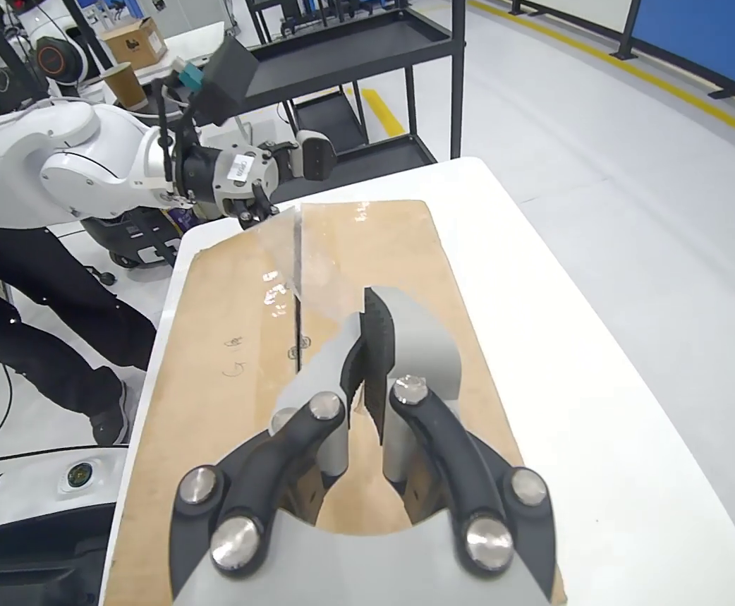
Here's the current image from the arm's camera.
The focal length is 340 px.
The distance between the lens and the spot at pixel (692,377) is 0.91 meters.
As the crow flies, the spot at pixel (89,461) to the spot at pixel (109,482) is 0.07 meters.
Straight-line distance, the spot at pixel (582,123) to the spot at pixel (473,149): 0.62 meters.
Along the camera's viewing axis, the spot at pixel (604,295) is 1.11 meters out.
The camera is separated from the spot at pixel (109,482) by 0.63 meters.
